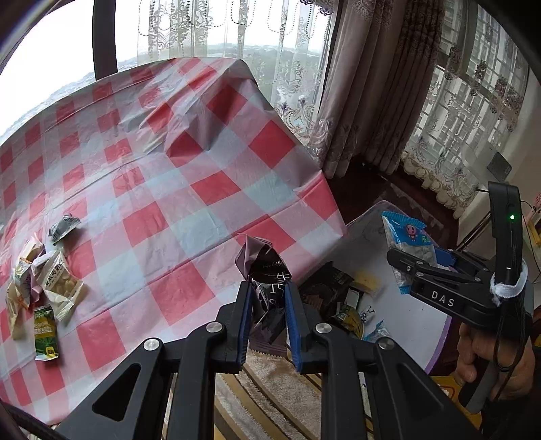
Give the 3D distance separating pixel (184,80) and pixel (435,288).
(A) 87.3cm
(B) 50.5cm
(B)
What's the camera depth reading for pixel (282,234)?
(A) 53.9cm
(B) 25.1cm
(B)
At what distance from the camera does pixel (225,390) appear?
(A) 5.8cm
(B) 11.4cm
(B)
